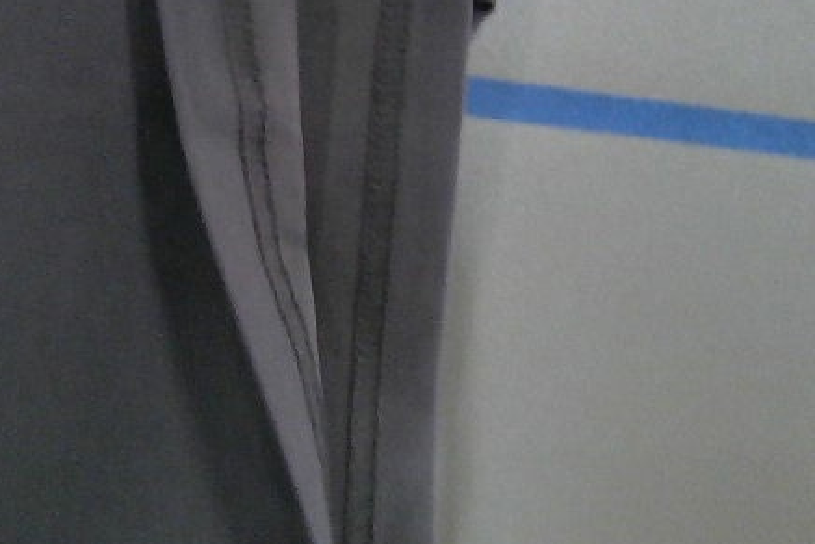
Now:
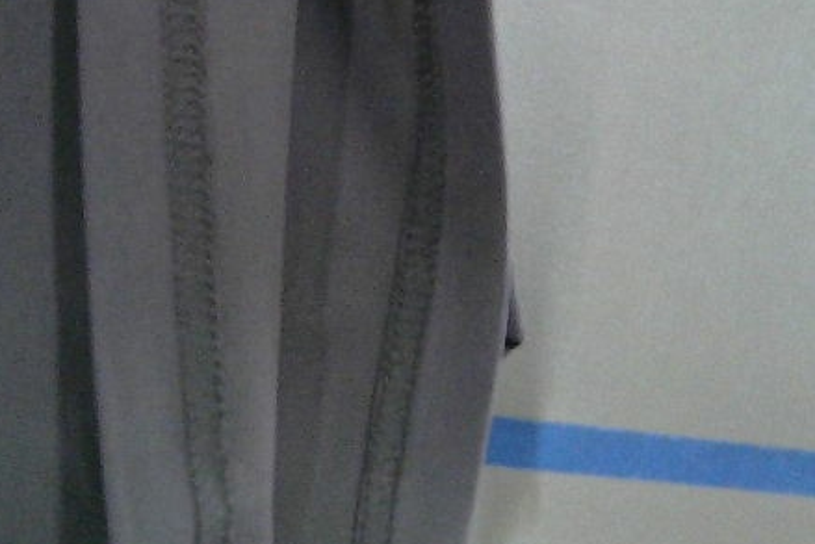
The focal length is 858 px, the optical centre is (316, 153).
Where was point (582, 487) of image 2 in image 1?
[559, 136]
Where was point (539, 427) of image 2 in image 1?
[521, 88]
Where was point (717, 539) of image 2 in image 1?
[682, 183]
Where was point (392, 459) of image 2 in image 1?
[395, 95]
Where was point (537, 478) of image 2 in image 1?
[520, 127]
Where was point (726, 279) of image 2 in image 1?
out of view
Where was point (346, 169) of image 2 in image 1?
out of view
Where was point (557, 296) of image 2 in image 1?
out of view
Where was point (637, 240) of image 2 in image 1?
out of view
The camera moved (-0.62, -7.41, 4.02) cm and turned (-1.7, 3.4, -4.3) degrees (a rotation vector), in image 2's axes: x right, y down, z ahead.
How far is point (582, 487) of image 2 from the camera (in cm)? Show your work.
Same point in image 1: (559, 136)
Lens distortion: small
Corrected for the turn = (559, 136) rotated by (1.7, -3.4, 4.3) degrees = (507, 127)
Disparity in y = 127 - 487 = -360 px
Pixels from centre = 127 - 153 = -26 px
Depth = (focal length * move down - pixels from centre * move ahead) / disparity = (858 * (-7.41) - (-26) * 4.02) / (-360) = (-6357.78 - (-104.52)) / (-360) = -6253.26 / (-360) = 17.4 cm
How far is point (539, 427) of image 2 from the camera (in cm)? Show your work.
Same point in image 1: (521, 88)
Lens distortion: small
Corrected for the turn = (521, 88) rotated by (1.7, -3.4, 4.3) degrees = (474, 77)
Disparity in y = 77 - 427 = -350 px
Pixels from centre = 77 - 153 = -76 px
Depth = (focal length * move down - pixels from centre * move ahead) / disparity = (858 * (-7.41) - (-76) * 4.02) / (-350) = (-6357.78 - (-305.52)) / (-350) = -6052.26 / (-350) = 17.3 cm
